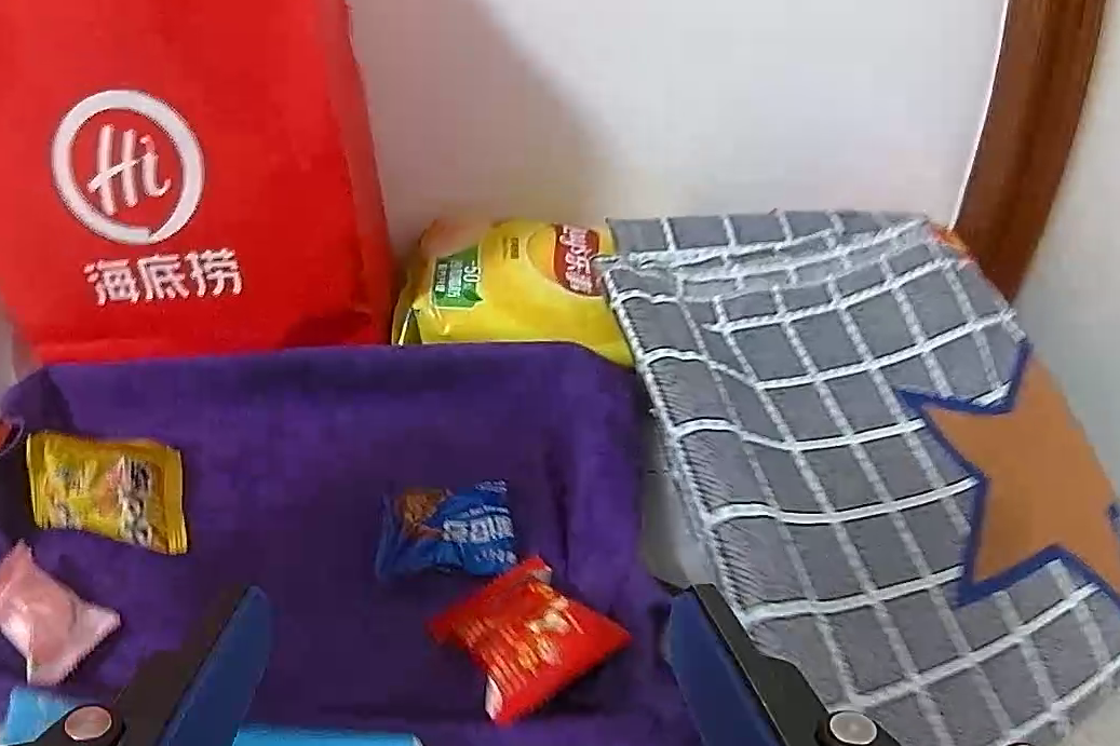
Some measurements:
> Which is further into the scene, the yellow chip bag seen at [513, 280] or the red fabric bag seen at [147, 109]?
yellow chip bag
> What distance separates the grey checked cloth seen at [778, 334] from the blue packet seen at [435, 529]? Give it in millimeters. Digits only.
216
> the depth at the grey checked cloth seen at [778, 334]? Give it in millimeters. Digits only.
341
> Quick question, how long is the blue packet seen at [435, 529]? Give it in millimeters. Digits only.
58
